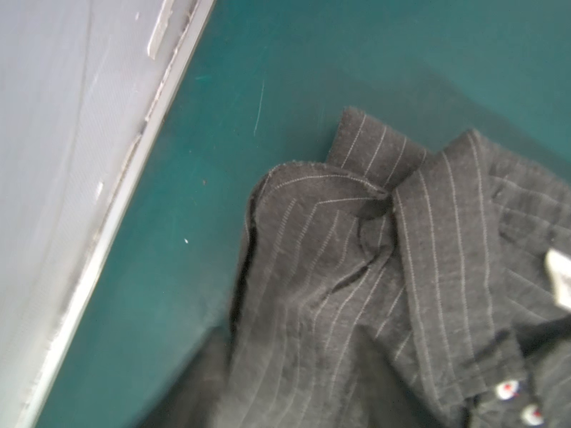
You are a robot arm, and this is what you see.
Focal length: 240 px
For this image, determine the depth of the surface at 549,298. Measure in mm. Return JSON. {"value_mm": 117}
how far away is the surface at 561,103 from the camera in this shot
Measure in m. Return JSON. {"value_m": 0.136}
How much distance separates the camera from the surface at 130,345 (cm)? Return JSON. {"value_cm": 16.9}
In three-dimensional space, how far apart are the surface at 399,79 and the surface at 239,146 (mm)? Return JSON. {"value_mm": 105}
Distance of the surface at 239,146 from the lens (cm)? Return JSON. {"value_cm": 15.4}
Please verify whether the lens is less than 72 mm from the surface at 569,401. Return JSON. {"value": false}
